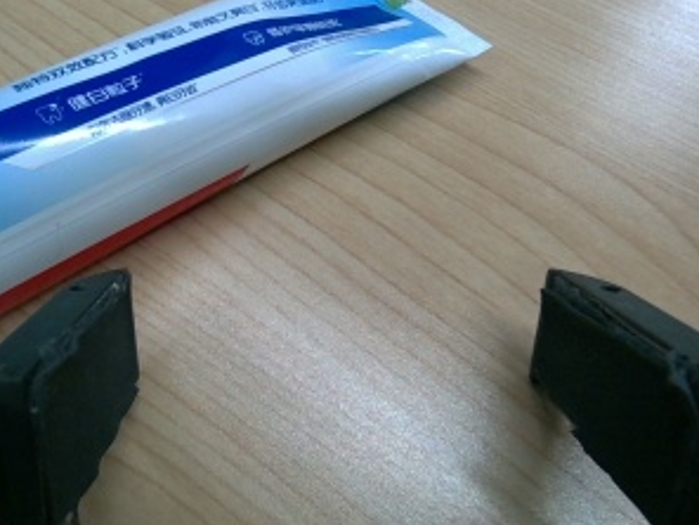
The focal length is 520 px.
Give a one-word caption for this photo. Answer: Toothpaste
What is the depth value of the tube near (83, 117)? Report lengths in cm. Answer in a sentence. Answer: Judging by eye, the tube near (83, 117) is 9.3 cm from the camera.
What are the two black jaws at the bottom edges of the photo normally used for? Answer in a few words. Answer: Gripping and picking up objects
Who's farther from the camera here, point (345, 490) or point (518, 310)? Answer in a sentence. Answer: Comparing how far point (345, 490) and point (518, 310) are from the camera, the farther is point (518, 310).
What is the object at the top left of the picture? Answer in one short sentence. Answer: It is a tube of toothpaste.
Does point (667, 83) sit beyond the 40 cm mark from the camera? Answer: No.
